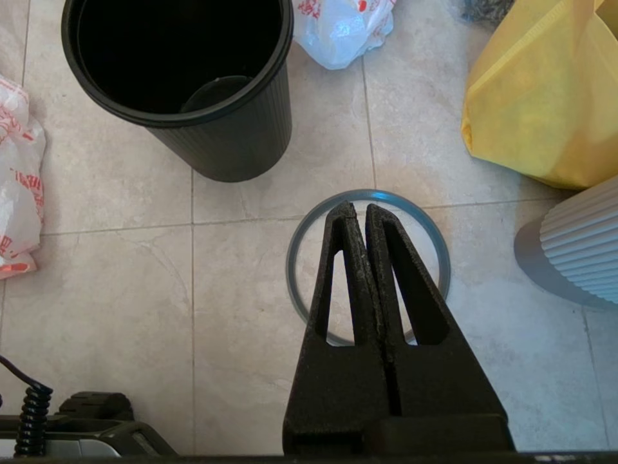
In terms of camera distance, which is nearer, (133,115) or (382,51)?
(133,115)

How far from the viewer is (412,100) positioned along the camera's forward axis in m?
0.690

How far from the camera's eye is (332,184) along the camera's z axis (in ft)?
2.224

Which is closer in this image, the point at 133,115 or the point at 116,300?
the point at 133,115

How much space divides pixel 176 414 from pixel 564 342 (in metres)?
0.595

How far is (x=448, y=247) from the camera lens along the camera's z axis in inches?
25.24

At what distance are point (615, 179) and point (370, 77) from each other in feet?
1.363

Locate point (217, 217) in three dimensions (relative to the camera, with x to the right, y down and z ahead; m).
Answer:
(-0.150, -0.024, 0.676)

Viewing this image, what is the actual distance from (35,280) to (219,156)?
381mm

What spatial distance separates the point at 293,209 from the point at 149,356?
0.316 metres

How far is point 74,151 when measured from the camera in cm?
71.4

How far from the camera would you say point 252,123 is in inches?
19.36

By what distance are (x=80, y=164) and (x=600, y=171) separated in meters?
0.776

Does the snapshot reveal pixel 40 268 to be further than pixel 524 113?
Yes

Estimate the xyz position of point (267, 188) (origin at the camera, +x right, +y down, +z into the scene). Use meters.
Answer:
(-0.069, -0.072, 0.683)

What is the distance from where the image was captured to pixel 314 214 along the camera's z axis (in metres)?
0.659

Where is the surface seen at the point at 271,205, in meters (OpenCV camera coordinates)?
(-0.062, -0.044, 0.676)

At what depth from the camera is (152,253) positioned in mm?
668

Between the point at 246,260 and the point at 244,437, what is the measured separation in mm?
264

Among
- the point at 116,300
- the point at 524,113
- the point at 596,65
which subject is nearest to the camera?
the point at 596,65

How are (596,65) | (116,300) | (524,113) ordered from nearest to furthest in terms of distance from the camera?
(596,65) → (524,113) → (116,300)

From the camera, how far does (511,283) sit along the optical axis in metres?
0.624

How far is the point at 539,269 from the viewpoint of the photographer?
0.569 m
